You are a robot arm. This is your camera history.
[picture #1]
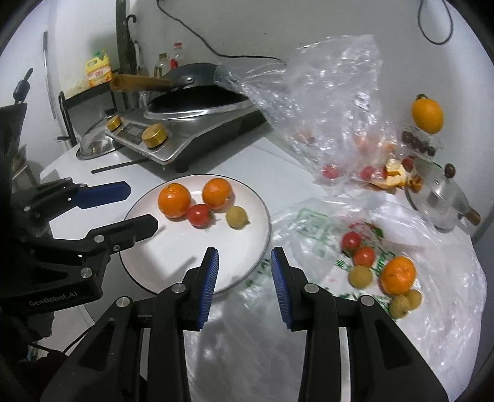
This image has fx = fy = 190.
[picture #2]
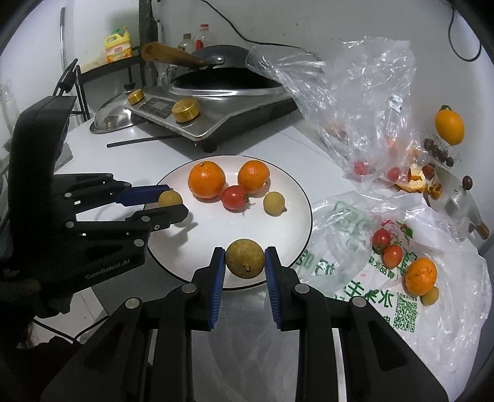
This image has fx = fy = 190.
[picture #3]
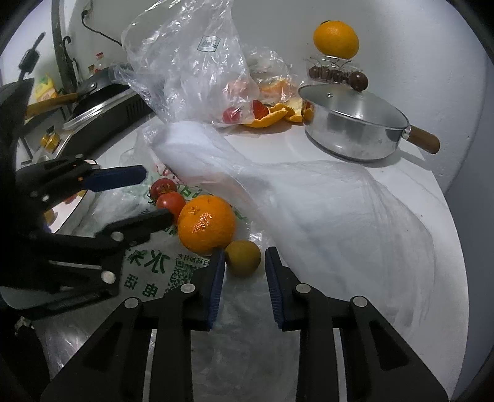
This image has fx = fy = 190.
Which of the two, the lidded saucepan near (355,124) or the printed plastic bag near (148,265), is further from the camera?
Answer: lidded saucepan
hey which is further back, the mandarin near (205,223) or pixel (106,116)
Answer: pixel (106,116)
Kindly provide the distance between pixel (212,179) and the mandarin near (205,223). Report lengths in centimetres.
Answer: 3.3
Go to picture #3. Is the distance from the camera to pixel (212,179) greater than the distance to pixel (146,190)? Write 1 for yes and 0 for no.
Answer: 0
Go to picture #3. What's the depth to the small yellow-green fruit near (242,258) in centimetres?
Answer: 11.5
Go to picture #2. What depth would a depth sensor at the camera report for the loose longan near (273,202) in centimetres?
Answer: 20.4
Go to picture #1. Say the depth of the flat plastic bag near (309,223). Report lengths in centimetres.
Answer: 22.3
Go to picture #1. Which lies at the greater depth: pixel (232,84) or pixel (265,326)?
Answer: pixel (232,84)
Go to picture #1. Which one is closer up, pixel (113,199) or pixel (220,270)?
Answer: pixel (113,199)
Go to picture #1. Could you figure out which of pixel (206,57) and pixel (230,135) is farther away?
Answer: pixel (206,57)
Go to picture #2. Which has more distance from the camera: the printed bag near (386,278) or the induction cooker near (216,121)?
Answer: induction cooker
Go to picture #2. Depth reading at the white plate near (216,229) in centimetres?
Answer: 19.9
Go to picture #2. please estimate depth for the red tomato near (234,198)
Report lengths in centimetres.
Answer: 20.2
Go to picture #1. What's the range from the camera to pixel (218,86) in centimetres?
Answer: 39.8
